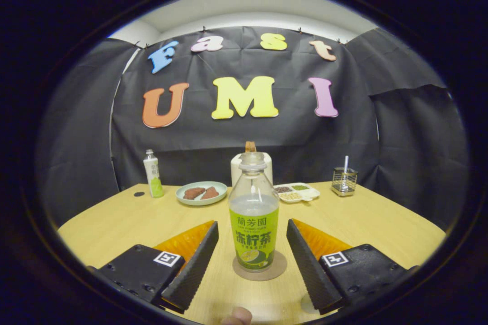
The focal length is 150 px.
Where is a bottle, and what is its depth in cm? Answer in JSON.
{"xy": [253, 197], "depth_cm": 15.5}
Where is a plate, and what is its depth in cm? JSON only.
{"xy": [205, 184], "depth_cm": 60.5}
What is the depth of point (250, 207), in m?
0.15
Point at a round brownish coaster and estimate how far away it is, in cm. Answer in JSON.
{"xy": [278, 267], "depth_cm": 18.0}
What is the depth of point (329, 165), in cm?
74.7
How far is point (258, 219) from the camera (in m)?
0.15
